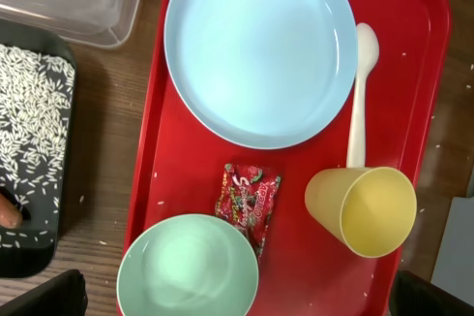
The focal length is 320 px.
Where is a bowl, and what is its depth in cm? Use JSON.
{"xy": [187, 274], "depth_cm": 30.8}
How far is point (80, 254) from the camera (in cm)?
28.5
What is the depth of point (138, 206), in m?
0.283
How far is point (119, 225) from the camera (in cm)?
29.1
